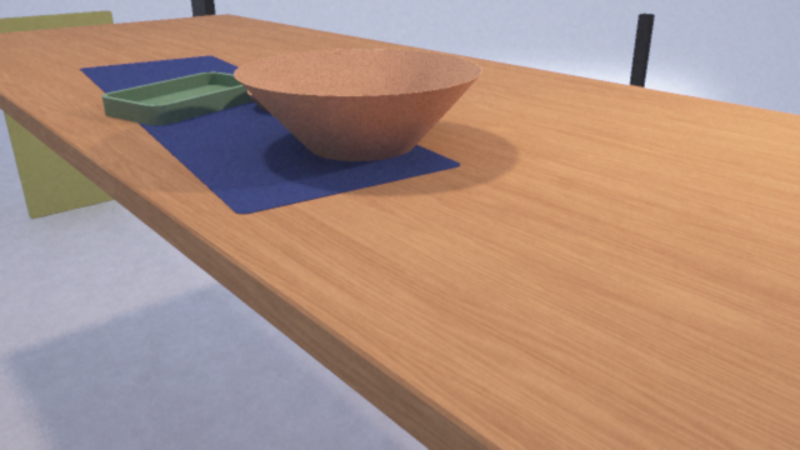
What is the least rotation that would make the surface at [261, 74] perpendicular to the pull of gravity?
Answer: approx. 51°
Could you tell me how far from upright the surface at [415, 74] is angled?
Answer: approx. 40°
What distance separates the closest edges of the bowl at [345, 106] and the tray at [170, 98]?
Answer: approx. 0.12 metres
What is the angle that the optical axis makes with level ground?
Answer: approx. 24°
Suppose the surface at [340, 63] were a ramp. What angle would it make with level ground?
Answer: approx. 51°
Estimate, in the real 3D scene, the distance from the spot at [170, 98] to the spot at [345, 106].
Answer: approx. 0.37 metres
